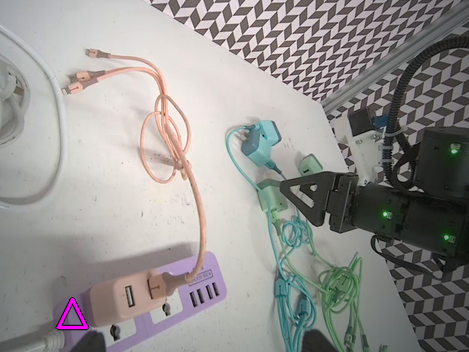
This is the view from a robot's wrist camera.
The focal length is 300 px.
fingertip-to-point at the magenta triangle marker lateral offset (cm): 9.0 to the left
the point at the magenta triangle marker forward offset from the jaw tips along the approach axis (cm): 9.2
